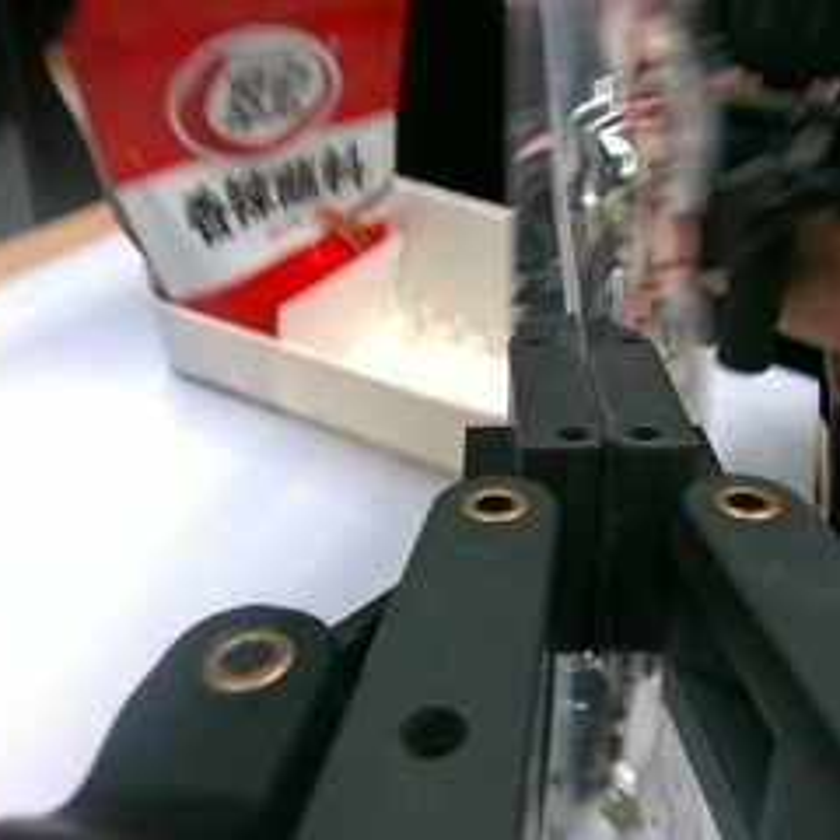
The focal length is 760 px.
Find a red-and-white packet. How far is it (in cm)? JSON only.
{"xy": [239, 89], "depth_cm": 35.6}
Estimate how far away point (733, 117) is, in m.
0.271
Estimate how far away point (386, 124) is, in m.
0.426
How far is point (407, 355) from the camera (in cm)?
47.0
